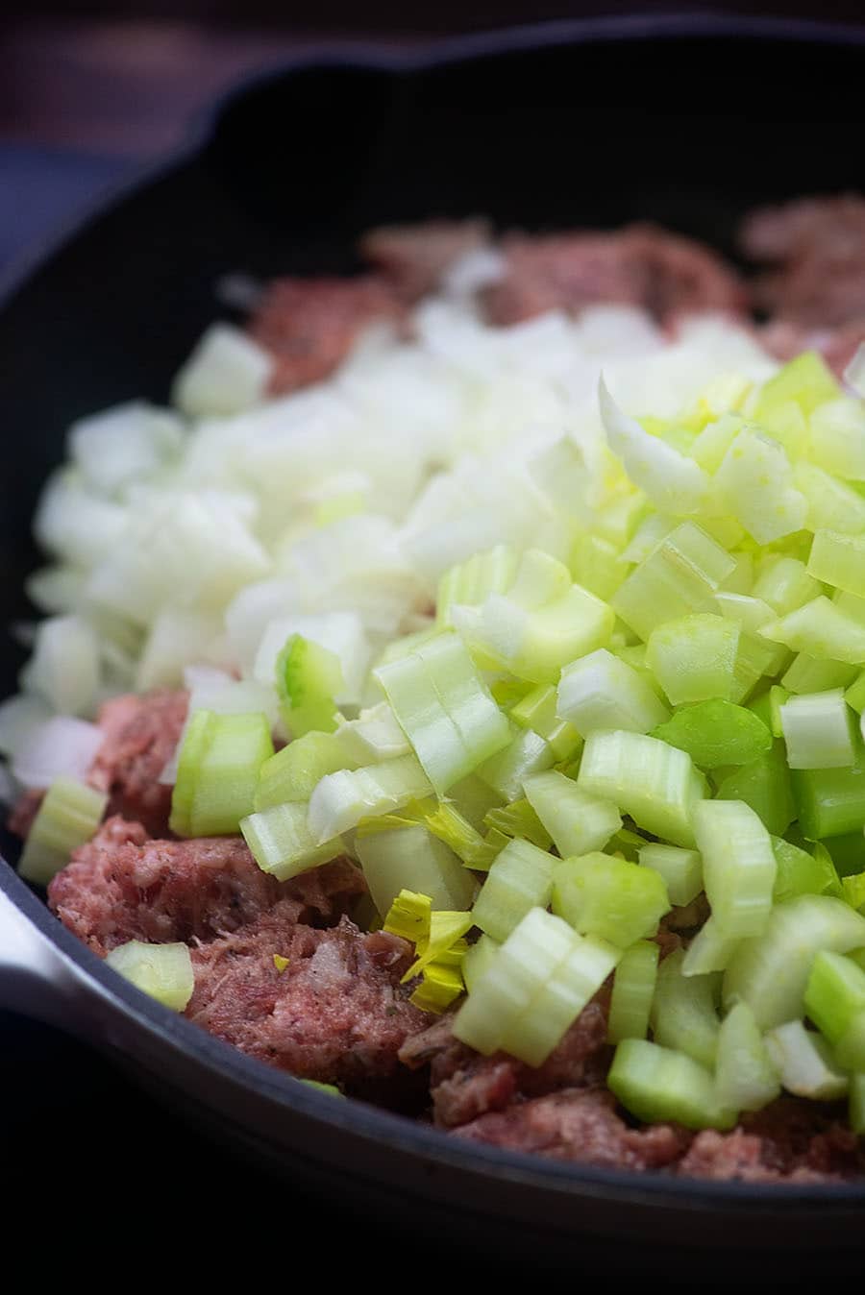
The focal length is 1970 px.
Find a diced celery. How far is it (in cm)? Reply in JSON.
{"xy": [644, 782], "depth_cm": 24.5}
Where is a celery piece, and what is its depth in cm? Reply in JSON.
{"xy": [513, 981], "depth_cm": 23.7}
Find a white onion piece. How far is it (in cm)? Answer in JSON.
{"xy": [57, 751], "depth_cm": 30.3}
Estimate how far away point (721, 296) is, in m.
0.379
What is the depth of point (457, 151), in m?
0.396
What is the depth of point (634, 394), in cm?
31.0
